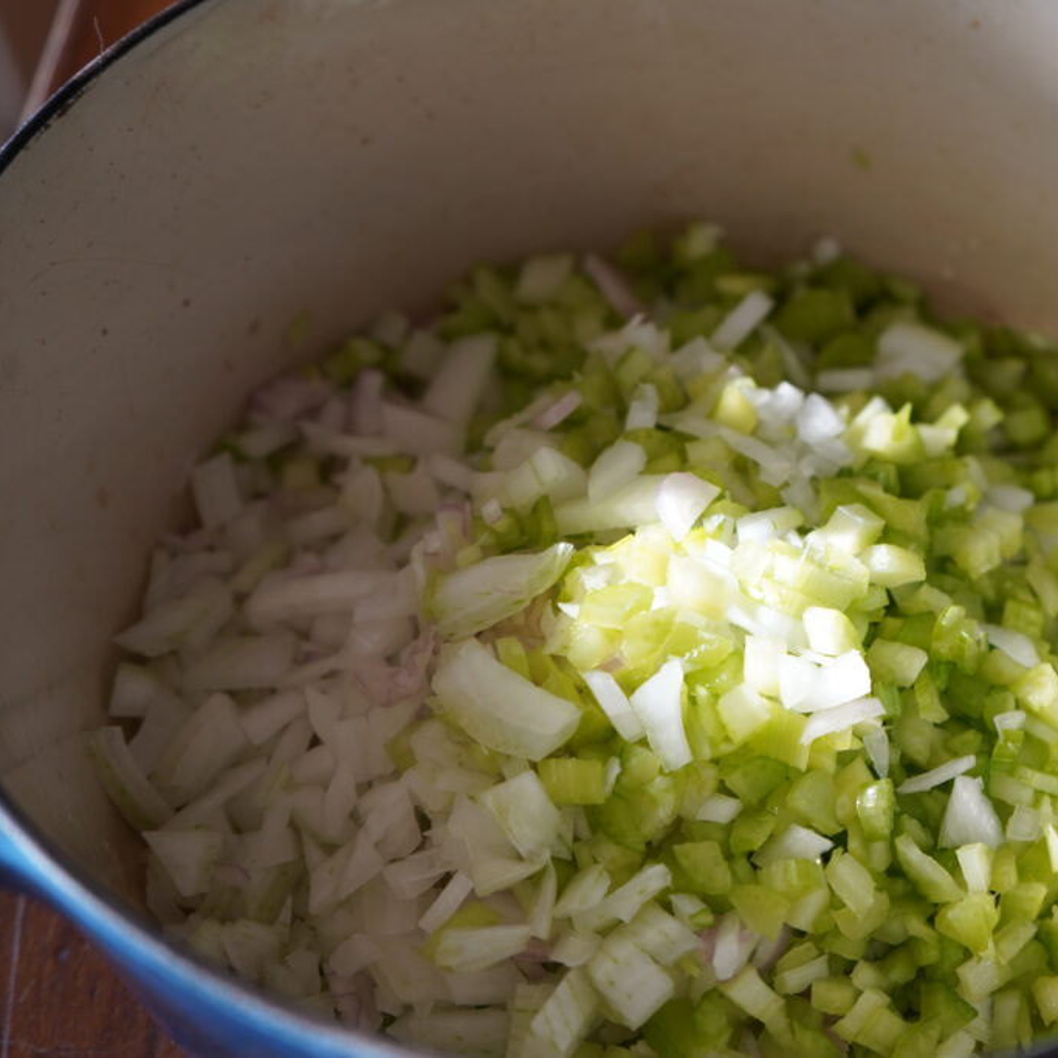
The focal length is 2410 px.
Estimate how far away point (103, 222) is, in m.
0.382
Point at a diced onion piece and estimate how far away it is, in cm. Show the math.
Position in the image: (501, 704)
Edge pixels: (439, 663), (563, 742)
Span in the image = √((563 − 439)² + (742 − 663)²) = 147 px
Real span ≈ 2.3 cm
Distance from the camera = focal length × real span ÷ span in the image = 2410 × 2.3 ÷ 147 = 37.7 cm
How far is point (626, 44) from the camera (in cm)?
42.1
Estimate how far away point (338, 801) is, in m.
0.384
